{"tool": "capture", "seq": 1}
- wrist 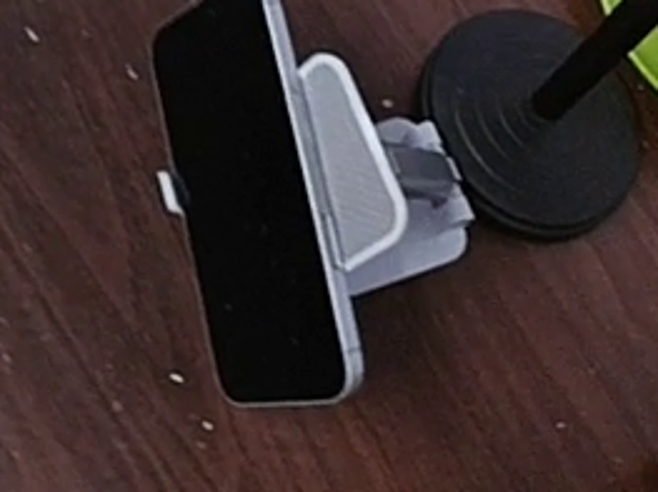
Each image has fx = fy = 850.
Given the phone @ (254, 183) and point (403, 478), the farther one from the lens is point (403, 478).
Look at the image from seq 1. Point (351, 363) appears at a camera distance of 267 millimeters.
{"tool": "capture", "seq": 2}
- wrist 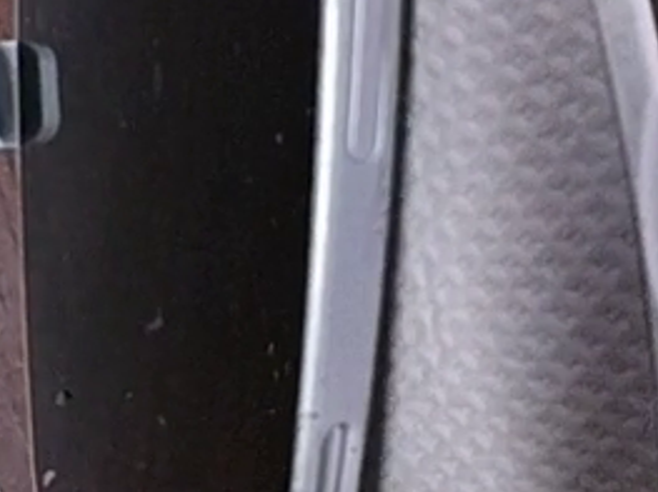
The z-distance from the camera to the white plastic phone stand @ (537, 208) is 63 millimeters.
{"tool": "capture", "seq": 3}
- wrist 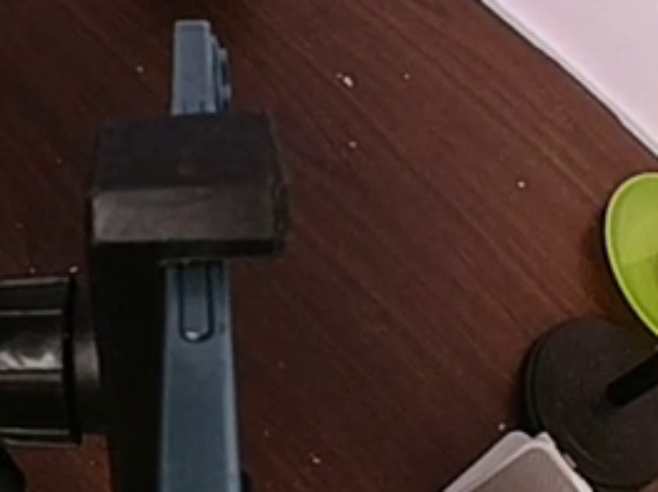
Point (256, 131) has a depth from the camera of 110 millimeters.
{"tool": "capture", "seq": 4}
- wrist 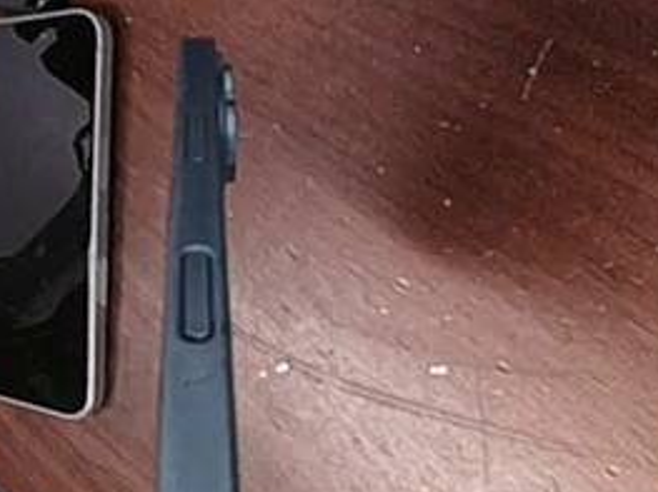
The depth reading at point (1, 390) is 305 millimeters.
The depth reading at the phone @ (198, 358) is 90 millimeters.
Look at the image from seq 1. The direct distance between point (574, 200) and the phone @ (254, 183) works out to 155 millimeters.
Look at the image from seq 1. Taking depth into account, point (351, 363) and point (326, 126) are 75 millimeters apart.
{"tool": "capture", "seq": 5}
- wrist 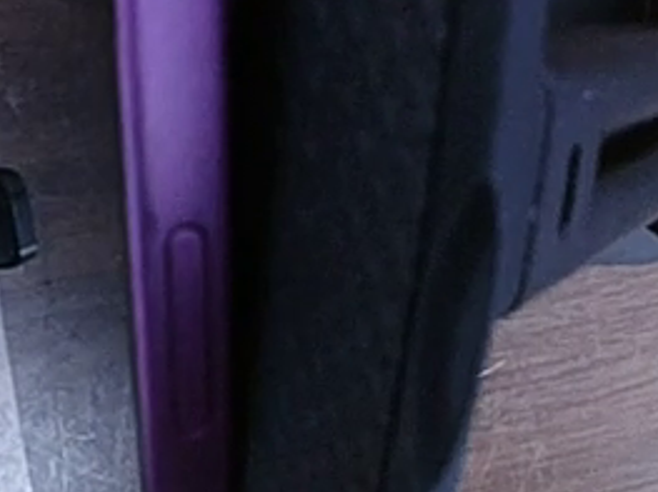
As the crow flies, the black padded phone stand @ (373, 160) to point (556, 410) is 139 millimeters.
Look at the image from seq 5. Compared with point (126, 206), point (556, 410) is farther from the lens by 119 millimeters.
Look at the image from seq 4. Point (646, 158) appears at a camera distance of 215 millimeters.
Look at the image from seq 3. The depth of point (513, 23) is 671 millimeters.
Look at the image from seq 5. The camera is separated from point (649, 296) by 165 millimeters.
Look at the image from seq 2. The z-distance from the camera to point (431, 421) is 75 millimeters.
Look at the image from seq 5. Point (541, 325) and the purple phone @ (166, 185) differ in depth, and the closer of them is the purple phone @ (166, 185).
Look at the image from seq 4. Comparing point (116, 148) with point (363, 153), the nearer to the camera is point (363, 153).
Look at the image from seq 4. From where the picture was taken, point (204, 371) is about 88 millimeters away.
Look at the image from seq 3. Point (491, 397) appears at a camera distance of 477 millimeters.
